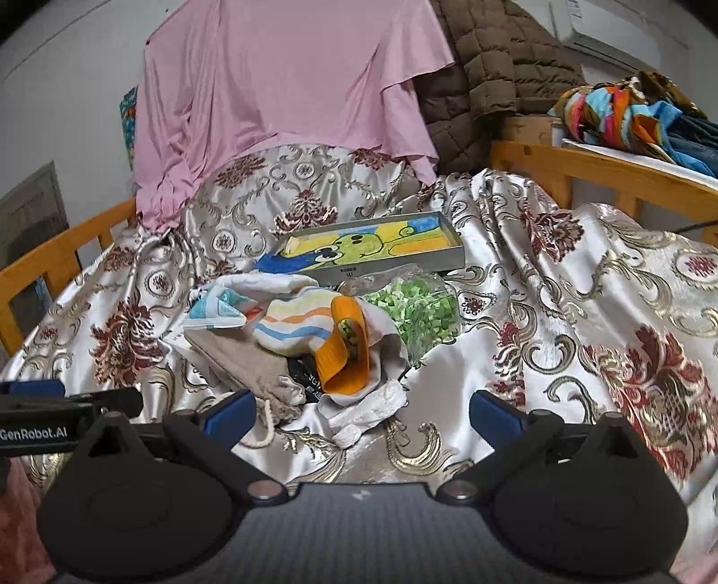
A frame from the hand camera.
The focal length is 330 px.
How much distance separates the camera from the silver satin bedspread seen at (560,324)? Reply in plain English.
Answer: Relative to the camera, the silver satin bedspread seen at (560,324) sits at a depth of 0.308 meters.
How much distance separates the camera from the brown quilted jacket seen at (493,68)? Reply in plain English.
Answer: Relative to the camera, the brown quilted jacket seen at (493,68) sits at a depth of 0.632 meters.
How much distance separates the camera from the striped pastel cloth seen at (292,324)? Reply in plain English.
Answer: Relative to the camera, the striped pastel cloth seen at (292,324) sits at a depth of 0.363 meters.
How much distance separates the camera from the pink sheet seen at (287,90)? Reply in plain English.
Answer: Relative to the camera, the pink sheet seen at (287,90) sits at a depth of 1.011 meters.
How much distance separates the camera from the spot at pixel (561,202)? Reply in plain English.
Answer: Relative to the camera, the spot at pixel (561,202) sits at a depth of 0.592 meters.
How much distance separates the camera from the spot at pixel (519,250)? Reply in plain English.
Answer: Relative to the camera, the spot at pixel (519,250) sits at a depth of 0.432 meters.
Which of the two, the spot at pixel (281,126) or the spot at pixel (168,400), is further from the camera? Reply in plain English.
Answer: Between the spot at pixel (168,400) and the spot at pixel (281,126), the one that lies farther from the camera is the spot at pixel (281,126).
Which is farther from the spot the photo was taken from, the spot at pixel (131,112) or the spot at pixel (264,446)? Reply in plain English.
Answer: Of the spot at pixel (131,112) and the spot at pixel (264,446), the camera is farther from the spot at pixel (131,112).
